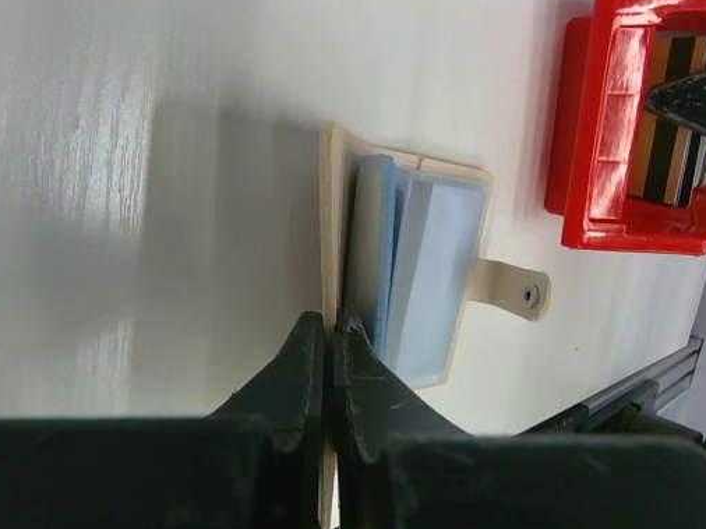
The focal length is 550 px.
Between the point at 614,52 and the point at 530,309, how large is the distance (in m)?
0.12

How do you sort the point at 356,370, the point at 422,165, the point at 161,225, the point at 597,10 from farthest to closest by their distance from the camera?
the point at 597,10, the point at 422,165, the point at 161,225, the point at 356,370

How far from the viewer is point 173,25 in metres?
0.13

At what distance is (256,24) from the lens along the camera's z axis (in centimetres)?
15.0

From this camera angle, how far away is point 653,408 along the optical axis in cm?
60.2

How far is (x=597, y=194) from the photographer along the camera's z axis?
0.28 meters

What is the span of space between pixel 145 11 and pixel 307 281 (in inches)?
3.87

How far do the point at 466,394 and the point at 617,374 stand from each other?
279mm

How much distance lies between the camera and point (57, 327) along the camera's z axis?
13.2 centimetres

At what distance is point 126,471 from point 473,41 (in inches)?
8.99

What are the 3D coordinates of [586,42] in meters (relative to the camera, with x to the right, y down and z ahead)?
(0.114, -0.109, 0.269)

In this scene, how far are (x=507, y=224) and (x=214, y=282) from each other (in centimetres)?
17.3

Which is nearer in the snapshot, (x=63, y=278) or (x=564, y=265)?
(x=63, y=278)

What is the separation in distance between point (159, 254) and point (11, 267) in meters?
0.04

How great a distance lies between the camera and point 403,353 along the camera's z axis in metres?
0.21

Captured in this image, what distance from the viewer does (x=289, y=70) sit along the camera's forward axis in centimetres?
16.3

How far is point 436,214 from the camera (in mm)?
210

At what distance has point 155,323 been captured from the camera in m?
0.15

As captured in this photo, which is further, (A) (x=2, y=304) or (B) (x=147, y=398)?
(B) (x=147, y=398)

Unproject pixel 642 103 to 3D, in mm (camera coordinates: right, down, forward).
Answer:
(139, -77, 265)

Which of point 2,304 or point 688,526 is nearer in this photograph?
point 688,526

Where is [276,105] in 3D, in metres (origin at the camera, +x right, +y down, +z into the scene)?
(-0.023, -0.048, 0.163)

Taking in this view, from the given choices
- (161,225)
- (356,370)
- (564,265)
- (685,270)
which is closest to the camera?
(356,370)
